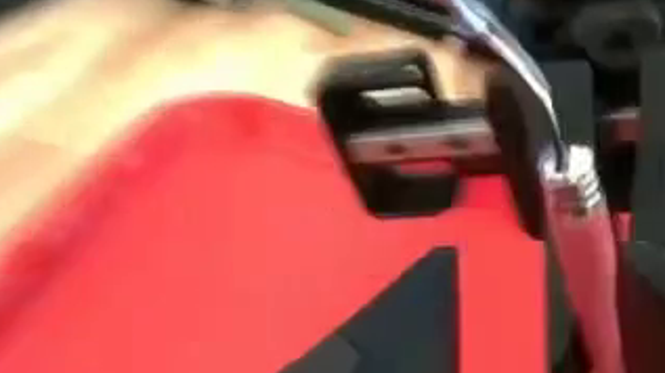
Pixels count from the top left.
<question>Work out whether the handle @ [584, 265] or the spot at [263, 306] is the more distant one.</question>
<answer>spot at [263, 306]</answer>
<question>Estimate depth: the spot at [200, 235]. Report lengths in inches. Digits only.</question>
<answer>15.1</answer>
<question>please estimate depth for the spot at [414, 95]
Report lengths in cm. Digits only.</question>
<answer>21.0</answer>
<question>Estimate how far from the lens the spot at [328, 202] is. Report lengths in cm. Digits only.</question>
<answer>42.7</answer>
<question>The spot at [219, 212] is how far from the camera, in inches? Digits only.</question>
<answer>15.7</answer>
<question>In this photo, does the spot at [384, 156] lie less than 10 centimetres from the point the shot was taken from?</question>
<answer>nope</answer>
